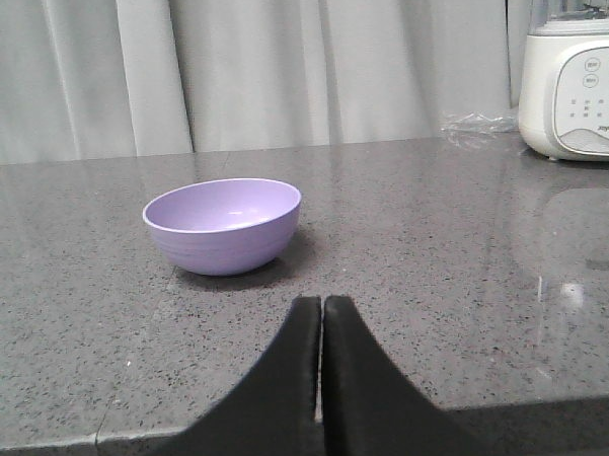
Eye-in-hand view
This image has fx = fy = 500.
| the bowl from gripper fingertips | 26.6 centimetres |
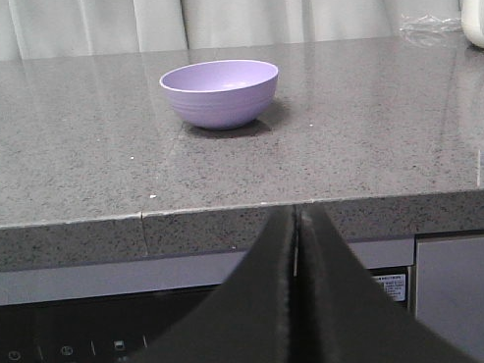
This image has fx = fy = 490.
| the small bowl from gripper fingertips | 38.4 centimetres |
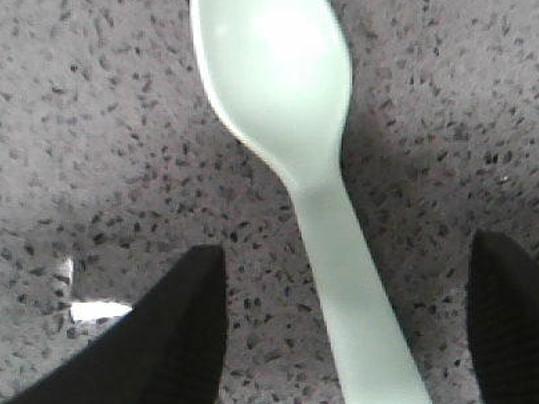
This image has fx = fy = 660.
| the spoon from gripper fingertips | 5.6 centimetres |
